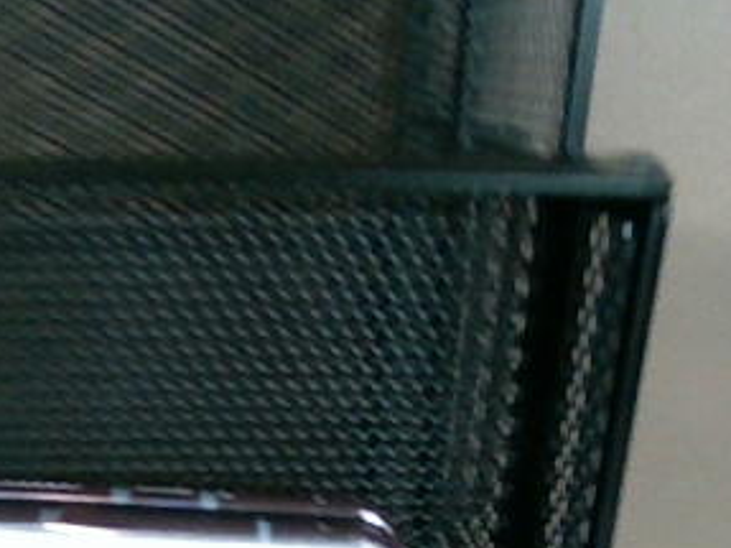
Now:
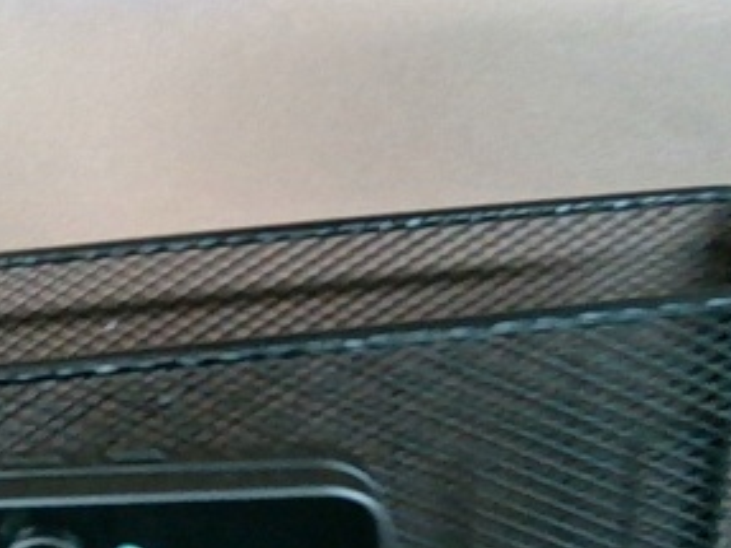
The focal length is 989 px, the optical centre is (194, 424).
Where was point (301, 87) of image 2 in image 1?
out of view
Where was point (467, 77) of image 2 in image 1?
out of view
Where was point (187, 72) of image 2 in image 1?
out of view
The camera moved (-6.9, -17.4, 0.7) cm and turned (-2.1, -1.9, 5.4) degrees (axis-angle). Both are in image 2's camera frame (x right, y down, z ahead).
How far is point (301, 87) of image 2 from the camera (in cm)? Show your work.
Same point in image 1: out of view, so can't triangulate
Depth ≈ 19.3 cm
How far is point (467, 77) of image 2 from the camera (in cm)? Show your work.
Same point in image 1: out of view, so can't triangulate
Depth ≈ 19.3 cm
